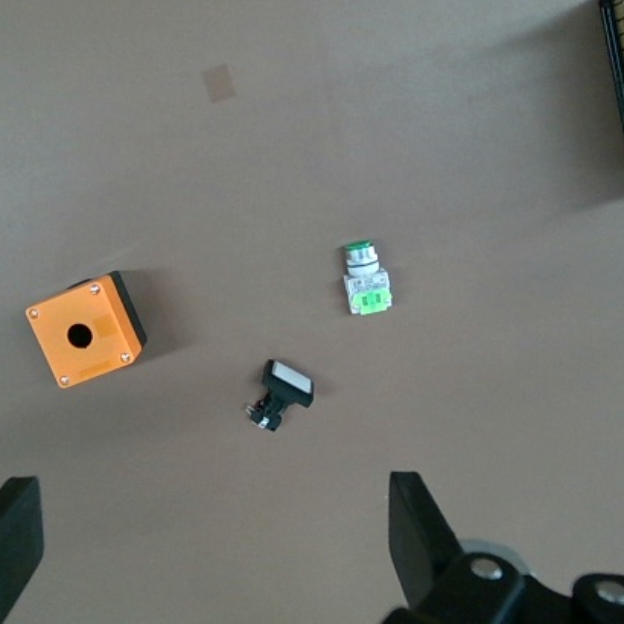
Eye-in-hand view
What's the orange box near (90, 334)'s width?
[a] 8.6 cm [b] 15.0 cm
a
